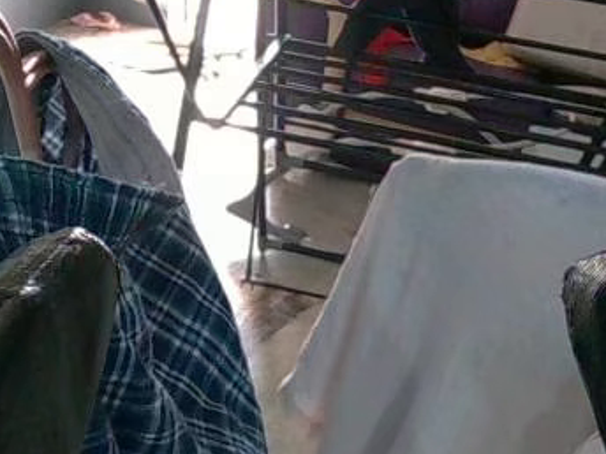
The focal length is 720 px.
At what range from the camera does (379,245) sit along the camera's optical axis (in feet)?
1.110

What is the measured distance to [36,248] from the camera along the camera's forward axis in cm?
9.2

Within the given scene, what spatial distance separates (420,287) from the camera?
330 millimetres

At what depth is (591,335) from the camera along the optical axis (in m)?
0.096

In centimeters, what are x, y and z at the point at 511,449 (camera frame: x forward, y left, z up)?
(30.5, -8.9, -9.5)

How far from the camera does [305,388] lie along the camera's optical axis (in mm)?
379

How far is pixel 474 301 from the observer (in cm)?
31.5

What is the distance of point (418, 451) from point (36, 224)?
0.219 meters

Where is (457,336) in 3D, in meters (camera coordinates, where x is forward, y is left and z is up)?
(0.321, -0.069, -0.050)

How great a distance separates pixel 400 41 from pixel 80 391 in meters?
1.064

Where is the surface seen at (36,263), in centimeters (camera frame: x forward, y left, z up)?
(8.5, 3.2, -0.4)

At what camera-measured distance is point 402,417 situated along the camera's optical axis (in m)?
0.337

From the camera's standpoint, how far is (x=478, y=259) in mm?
314

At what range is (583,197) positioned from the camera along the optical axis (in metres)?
0.291
